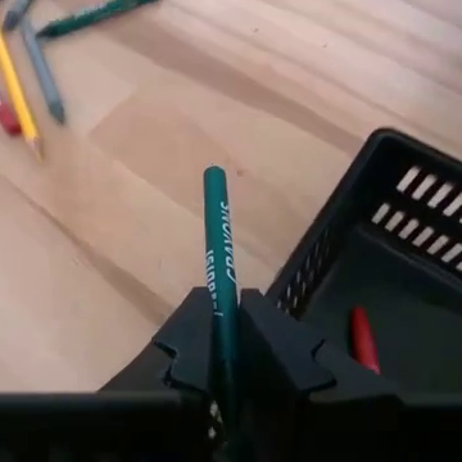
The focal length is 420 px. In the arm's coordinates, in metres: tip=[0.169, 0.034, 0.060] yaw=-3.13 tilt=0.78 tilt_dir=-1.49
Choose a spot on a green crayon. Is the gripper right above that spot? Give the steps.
Green crayon: pixel (218, 257)
Spot straight below the gripper: (226, 351)
Error right in the image ≈ -0.003 m
Error up in the image ≈ 0.012 m
Image right, in the arm's axes = (cos(yaw), sin(yaw)) = (cos(-3.13), sin(-3.13)) = (-1.000, -0.012)
Image up, in the arm's axes = (-sin(yaw), cos(yaw)) = (0.012, -1.000)
Move = error right × image right + error up × image up = -0.003 × (-1.000, -0.012) + 0.012 × (0.012, -1.000) = (0.003, -0.012) m
New position = tip + move = (0.169, 0.034) + (0.003, -0.012) = (0.172, 0.022) m
Distance to move = √(0.003² + (-0.012)²) = 0.012 m
Lined up (within 0.02 m)? 0.012 < 0.02, so yes
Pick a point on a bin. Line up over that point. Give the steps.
Bin: pixel (449, 276)
Spot straight below the gripper: (226, 351)
Error right in the image ≈ 0.103 m
Error up in the image ≈ 0.032 m
Image right, in the arm's axes = (cos(yaw), sin(yaw)) = (cos(-3.13), sin(-3.13)) = (-1.000, -0.012)
Image up, in the arm's axes = (-sin(yaw), cos(yaw)) = (0.012, -1.000)
Move = error right × image right + error up × image up = 0.103 × (-1.000, -0.012) + 0.032 × (0.012, -1.000) = (-0.103, -0.033) m
New position = tip + move = (0.169, 0.034) + (-0.103, -0.033) = (0.066, 0.001) m
Distance to move = √((-0.103)² + (-0.033)²) = 0.108 m
Already lined up (within 0.02 m)? 0.108 ≥ 0.02, so no
